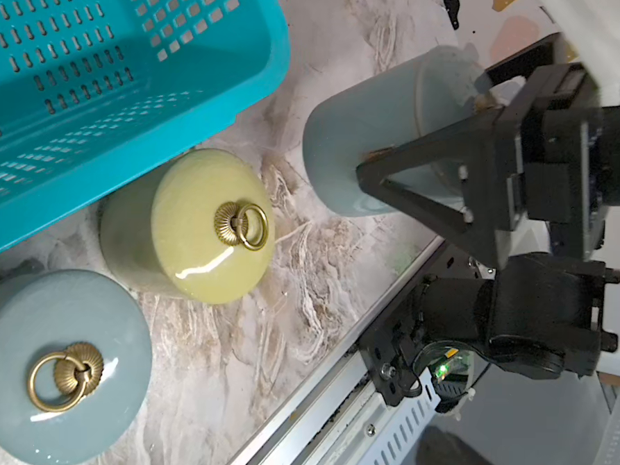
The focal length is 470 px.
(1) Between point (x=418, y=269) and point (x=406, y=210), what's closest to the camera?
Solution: Point (x=406, y=210)
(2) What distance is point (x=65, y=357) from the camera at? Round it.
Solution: Around 18 cm
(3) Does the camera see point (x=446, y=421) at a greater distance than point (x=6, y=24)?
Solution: Yes
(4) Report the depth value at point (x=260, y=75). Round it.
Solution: Around 26 cm
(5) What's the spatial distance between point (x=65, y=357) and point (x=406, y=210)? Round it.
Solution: Around 18 cm
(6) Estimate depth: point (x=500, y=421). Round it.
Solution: Around 62 cm
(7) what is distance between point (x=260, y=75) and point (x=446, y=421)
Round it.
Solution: Around 42 cm
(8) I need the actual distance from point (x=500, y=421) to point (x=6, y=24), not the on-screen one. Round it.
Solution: Around 63 cm
